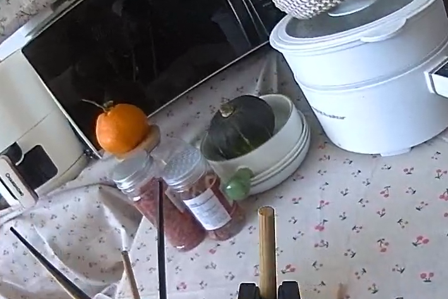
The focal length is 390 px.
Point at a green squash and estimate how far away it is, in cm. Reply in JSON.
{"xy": [241, 125], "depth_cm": 52.8}
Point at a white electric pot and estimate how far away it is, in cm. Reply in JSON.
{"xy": [368, 62], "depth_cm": 39.3}
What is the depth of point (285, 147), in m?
0.520
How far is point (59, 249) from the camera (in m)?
0.710
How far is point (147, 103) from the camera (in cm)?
65.1
